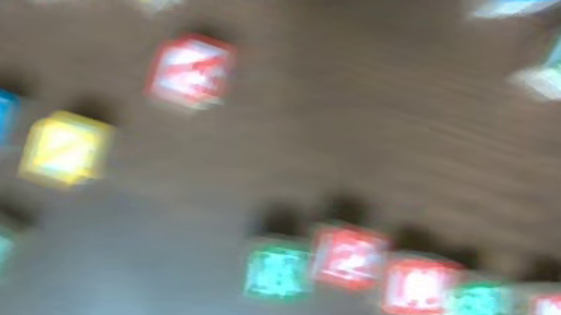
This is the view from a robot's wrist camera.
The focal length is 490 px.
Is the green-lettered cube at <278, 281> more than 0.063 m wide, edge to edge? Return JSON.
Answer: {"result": false}
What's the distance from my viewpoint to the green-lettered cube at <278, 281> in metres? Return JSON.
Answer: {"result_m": 0.267}
